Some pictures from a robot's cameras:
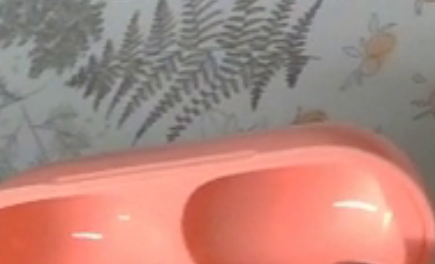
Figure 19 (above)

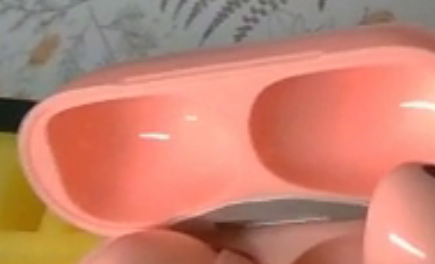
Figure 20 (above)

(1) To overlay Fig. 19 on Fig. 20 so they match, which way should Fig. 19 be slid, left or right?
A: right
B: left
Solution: A
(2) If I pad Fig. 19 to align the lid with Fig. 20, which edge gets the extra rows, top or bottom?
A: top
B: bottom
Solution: B
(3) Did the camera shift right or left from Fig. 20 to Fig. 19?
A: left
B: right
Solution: B
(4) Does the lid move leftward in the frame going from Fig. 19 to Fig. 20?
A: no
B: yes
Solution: A
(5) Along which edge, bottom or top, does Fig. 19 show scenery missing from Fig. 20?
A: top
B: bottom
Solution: A
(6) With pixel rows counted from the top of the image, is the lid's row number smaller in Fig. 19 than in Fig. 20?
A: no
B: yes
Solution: A
